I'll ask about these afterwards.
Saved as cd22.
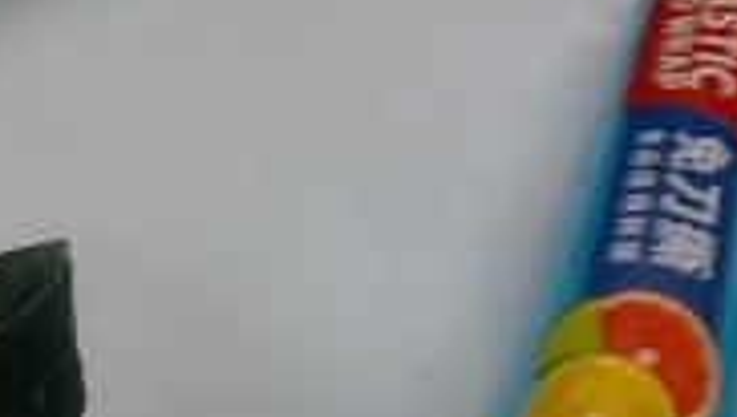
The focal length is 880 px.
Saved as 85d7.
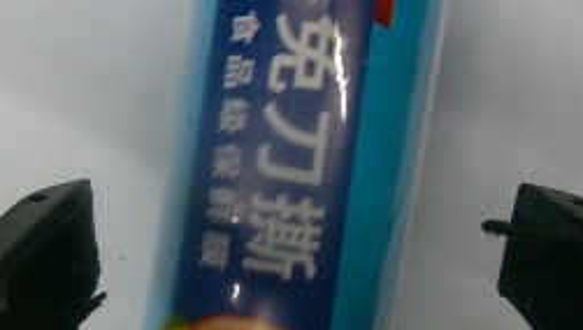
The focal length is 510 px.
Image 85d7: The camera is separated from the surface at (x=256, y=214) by 0.10 meters.
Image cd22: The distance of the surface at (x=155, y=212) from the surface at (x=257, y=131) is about 0.05 meters.
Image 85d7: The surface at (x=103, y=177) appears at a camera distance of 0.15 meters.
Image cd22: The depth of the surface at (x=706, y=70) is 0.26 meters.
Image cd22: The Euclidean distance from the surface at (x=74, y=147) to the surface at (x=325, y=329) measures 0.11 meters.
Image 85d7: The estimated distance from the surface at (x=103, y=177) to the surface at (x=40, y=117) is 0.03 meters.
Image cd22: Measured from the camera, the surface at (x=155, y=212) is 0.28 meters away.
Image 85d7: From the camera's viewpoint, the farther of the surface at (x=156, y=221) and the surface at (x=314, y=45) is the surface at (x=156, y=221).
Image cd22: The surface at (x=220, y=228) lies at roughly 0.28 meters from the camera.
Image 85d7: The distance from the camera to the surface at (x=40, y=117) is 0.15 meters.
